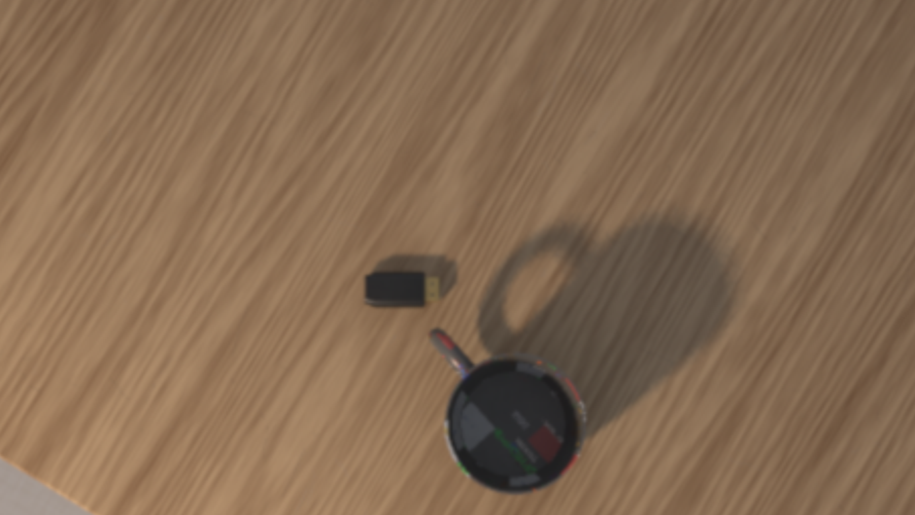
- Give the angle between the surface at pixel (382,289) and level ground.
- ~1°
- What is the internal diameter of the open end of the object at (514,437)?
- ~7.2 cm
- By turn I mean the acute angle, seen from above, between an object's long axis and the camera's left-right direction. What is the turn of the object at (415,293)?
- ~0°
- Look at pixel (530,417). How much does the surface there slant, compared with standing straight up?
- ~90°
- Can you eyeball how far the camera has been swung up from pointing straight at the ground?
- ~8°
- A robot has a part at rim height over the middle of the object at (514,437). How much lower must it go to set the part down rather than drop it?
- ~6.1 cm
